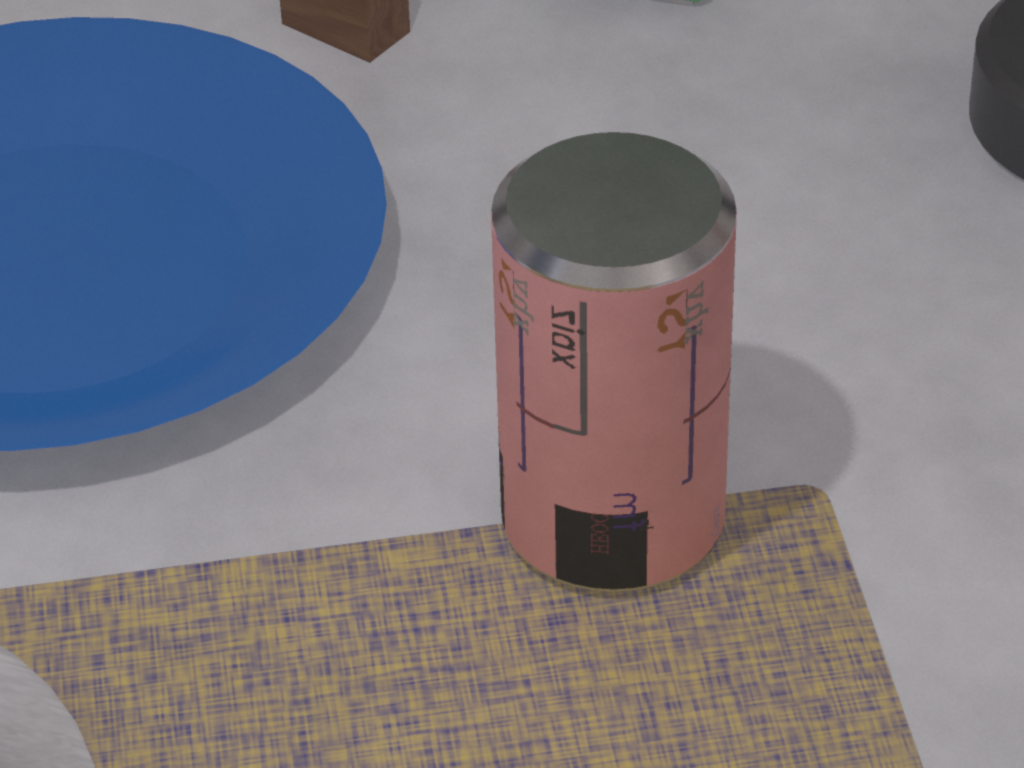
Distance of the can near x=613, y=358 from the lens? Reply in plain English.
The can near x=613, y=358 is at a depth of 31.0 in.
Distance of pixel x=906, y=174 from the lens? Reply in plain English.
Pixel x=906, y=174 is at a depth of 39.1 in.
Distance of pixel x=654, y=554 from the lens? Reply in plain English.
Pixel x=654, y=554 is at a depth of 33.0 in.
Distance of pixel x=599, y=168 from the lens? Reply in plain English.
Pixel x=599, y=168 is at a depth of 31.6 in.
Distance of pixel x=738, y=303 from the lens? Reply in plain English.
Pixel x=738, y=303 is at a depth of 37.3 in.
Distance of pixel x=722, y=487 from the lens? Reply in plain English.
Pixel x=722, y=487 is at a depth of 33.5 in.
What distance separates pixel x=258, y=230 from the camera? Reply in plain English.
Pixel x=258, y=230 lies at roughly 38.2 in from the camera.
What is the distance between the camera and pixel x=311, y=167? Reply in plain English.
From the lens, pixel x=311, y=167 is about 38.5 in away.
